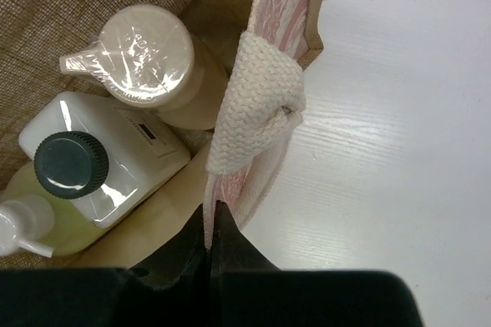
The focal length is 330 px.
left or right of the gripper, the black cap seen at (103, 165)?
left
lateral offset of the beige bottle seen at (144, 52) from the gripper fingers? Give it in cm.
left: 3.1 cm
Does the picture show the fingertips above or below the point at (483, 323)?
above
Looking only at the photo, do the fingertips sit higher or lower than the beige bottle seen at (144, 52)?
lower
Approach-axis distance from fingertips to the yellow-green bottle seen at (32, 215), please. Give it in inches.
0.8 in
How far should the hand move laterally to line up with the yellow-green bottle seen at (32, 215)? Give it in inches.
left: 4.2 in
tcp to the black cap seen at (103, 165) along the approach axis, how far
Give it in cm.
2.7 cm
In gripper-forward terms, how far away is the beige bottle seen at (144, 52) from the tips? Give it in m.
0.054 m
